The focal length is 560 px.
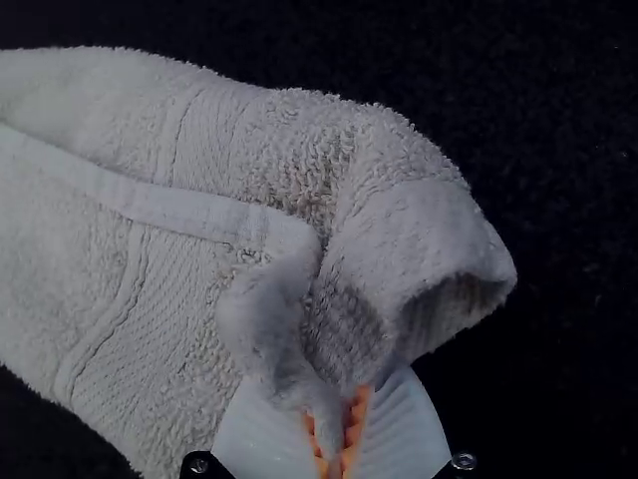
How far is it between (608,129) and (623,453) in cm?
7.0

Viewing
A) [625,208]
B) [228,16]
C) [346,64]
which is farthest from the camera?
[228,16]

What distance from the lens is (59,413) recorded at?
0.150 meters

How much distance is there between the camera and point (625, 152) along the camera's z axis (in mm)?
101

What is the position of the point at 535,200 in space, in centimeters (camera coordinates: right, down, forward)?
(4.4, -1.0, 10.8)

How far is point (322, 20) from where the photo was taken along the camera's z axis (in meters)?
0.140

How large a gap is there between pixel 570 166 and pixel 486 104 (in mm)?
24

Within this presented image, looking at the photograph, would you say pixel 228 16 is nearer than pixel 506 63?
No

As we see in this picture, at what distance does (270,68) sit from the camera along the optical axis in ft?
0.470

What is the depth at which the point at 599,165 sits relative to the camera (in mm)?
103

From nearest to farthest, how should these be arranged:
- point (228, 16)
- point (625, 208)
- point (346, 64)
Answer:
point (625, 208) < point (346, 64) < point (228, 16)

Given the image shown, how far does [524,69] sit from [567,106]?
0.014 m

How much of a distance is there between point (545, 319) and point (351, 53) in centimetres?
8.1

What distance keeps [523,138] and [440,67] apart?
2.7cm

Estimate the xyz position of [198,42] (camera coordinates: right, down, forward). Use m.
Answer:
(-0.040, -0.065, 0.157)

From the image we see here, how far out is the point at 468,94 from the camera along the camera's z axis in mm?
119

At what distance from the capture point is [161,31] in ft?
0.546

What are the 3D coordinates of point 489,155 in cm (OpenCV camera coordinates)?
(3.6, -2.1, 11.4)

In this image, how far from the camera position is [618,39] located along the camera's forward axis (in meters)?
0.106

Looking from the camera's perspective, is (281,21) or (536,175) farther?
(281,21)

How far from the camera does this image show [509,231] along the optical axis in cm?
11.0

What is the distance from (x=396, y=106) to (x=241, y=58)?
5.1 centimetres
